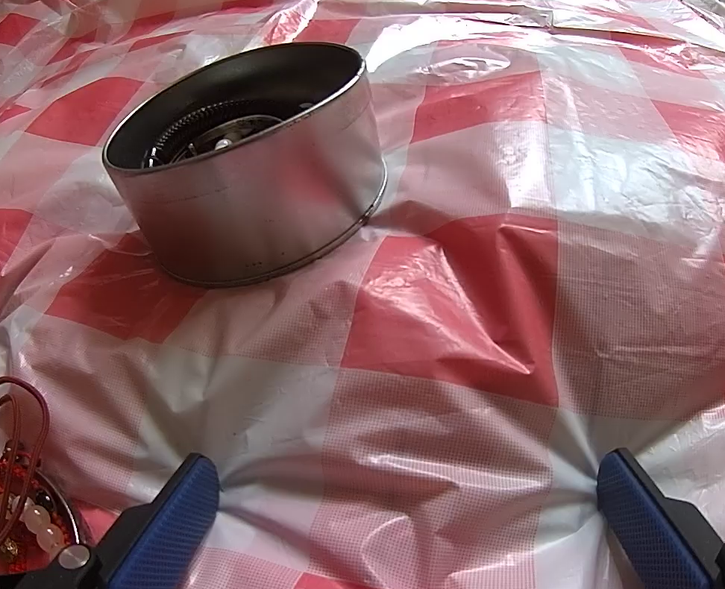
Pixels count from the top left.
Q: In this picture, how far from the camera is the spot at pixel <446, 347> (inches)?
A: 4 inches.
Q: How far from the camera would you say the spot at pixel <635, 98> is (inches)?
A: Roughly 7 inches from the viewpoint.
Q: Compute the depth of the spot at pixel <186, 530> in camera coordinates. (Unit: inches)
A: Its depth is about 3 inches.
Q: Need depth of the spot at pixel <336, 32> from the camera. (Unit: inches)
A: 11 inches from the camera.
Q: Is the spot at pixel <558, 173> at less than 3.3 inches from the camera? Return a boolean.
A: false
